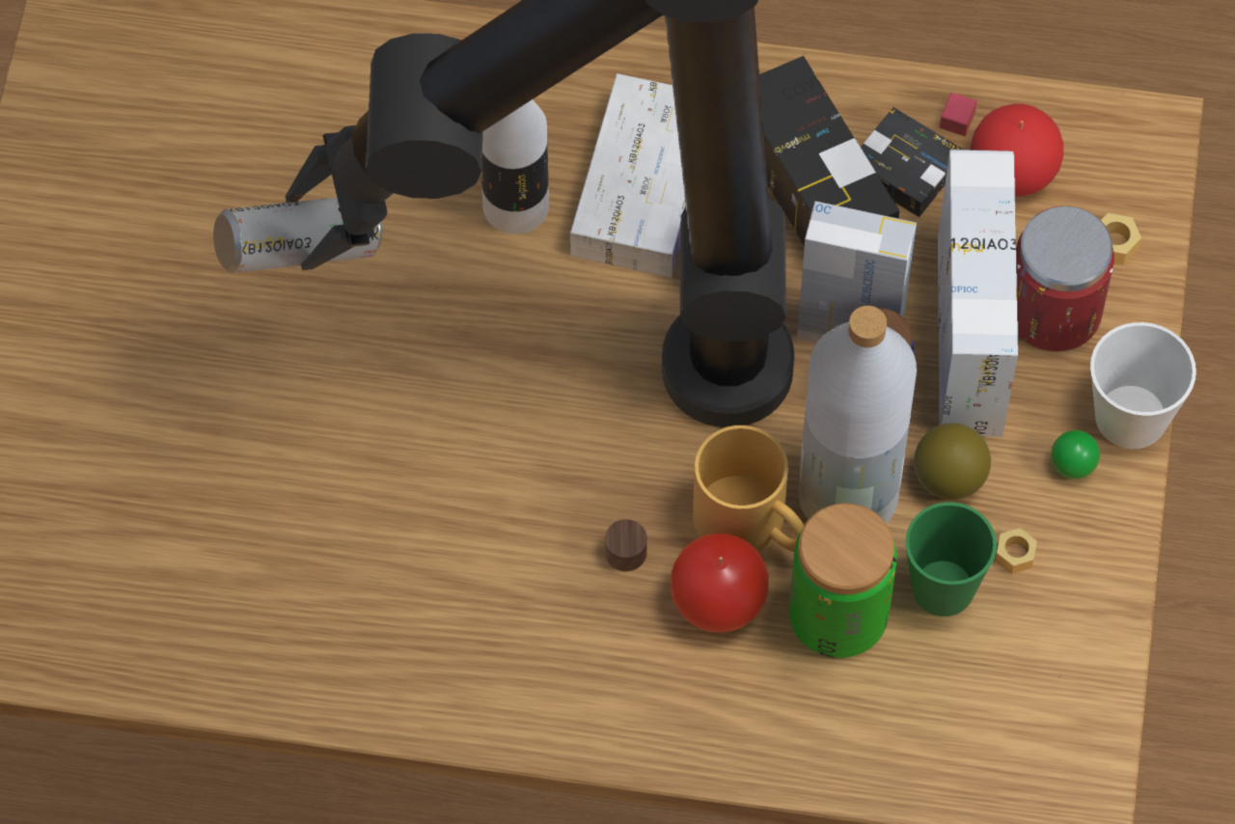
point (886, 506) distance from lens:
3.5m
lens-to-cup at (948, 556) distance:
3.5m
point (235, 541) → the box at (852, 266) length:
0.6m
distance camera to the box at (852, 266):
3.5m
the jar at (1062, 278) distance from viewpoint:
3.5m
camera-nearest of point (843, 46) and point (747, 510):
Point (747, 510)
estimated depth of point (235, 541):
3.5m
